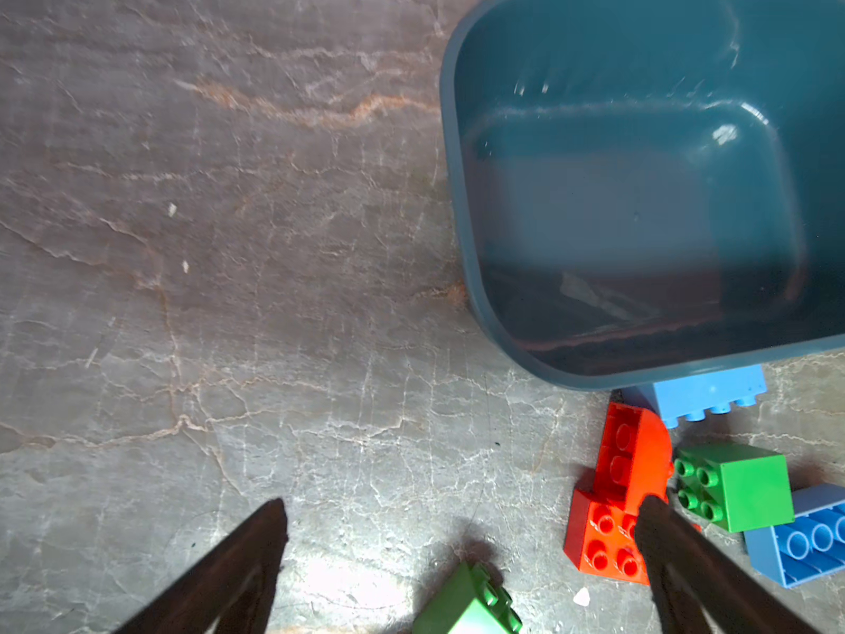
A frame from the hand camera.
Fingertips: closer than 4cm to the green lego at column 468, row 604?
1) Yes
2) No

2

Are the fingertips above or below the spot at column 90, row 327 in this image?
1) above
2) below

2

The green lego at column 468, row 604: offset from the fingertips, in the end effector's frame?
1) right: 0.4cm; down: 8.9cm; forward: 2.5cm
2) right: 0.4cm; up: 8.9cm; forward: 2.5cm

1

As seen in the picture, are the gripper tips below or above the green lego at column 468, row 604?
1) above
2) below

1

